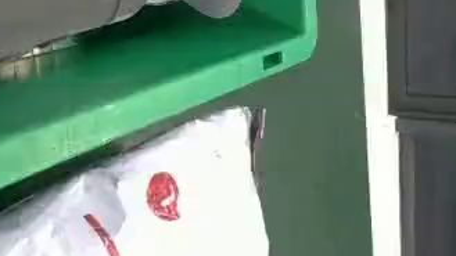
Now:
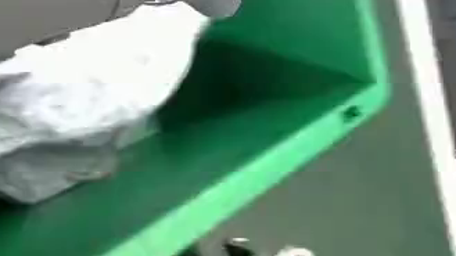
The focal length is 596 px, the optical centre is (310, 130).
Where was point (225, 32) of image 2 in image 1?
out of view
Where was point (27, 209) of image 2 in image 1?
out of view
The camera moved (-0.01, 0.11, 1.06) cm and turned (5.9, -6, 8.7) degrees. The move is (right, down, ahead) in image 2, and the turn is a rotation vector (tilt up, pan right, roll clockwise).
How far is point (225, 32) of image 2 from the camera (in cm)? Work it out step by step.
Match in image 1: out of view, so can't triangulate
Depth ≈ 39.5 cm
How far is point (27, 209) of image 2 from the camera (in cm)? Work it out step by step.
Match in image 1: out of view, so can't triangulate
Depth ≈ 26.1 cm
